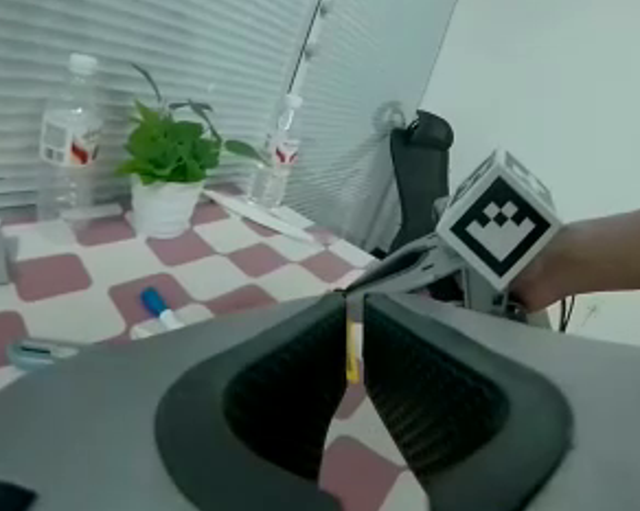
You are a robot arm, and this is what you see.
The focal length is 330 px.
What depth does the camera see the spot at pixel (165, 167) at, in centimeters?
Roughly 39.8 cm.
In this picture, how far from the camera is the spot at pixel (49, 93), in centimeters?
Roughly 33.9 cm.
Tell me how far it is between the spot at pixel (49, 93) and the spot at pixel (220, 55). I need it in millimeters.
Roughly 294 mm.
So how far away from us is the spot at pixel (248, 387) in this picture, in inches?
Roughly 2.9 in.
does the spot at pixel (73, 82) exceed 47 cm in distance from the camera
No.
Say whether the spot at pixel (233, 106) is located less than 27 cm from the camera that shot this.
No.
